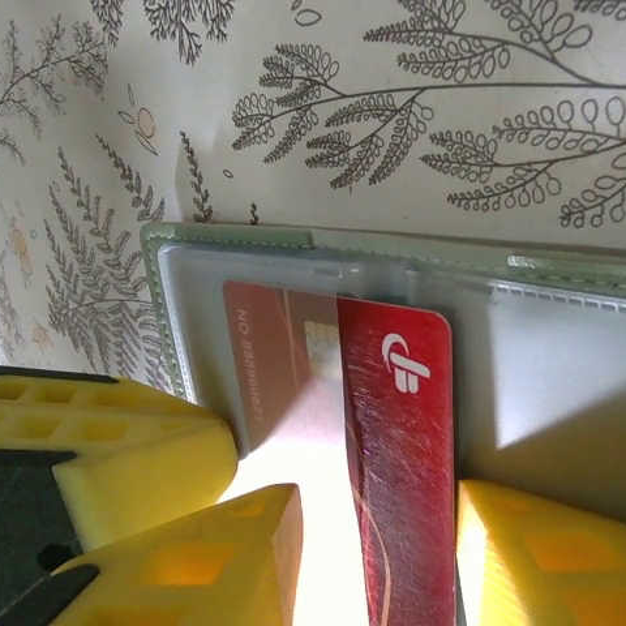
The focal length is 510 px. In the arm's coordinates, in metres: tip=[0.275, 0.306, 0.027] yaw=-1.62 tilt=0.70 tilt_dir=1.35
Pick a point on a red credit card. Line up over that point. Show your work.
Red credit card: pixel (403, 431)
Going straight down, the gripper lands at: (401, 488)
Error right in the image ≈ 0.001 m
Error up in the image ≈ 0.013 m
Image right, in the arm's axes = (cos(yaw), sin(yaw)) = (cos(-1.62), sin(-1.62)) = (-0.049, -0.999)
Image up, in the arm's axes = (-sin(yaw), cos(yaw)) = (0.999, -0.049)
Move = error right × image right + error up × image up = 0.001 × (-0.049, -0.999) + 0.013 × (0.999, -0.049) = (0.013, -0.002) m
Target = tip + move = (0.275, 0.306) + (0.013, -0.002) = (0.288, 0.304) m
Length of the move = √(0.013² + (-0.002)²) = 0.013 m
Lined up already (within 0.02 m)? 0.013 < 0.02, so yes
